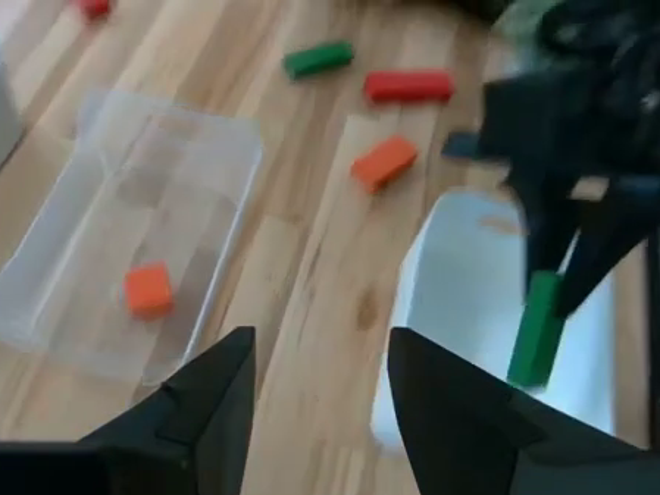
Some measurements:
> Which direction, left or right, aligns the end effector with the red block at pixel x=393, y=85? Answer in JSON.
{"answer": "right"}
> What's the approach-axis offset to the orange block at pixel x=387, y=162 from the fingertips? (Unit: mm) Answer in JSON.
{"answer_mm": 355}
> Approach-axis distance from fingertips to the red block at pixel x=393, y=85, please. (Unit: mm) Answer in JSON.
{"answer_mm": 424}
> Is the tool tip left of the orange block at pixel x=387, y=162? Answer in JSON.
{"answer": true}
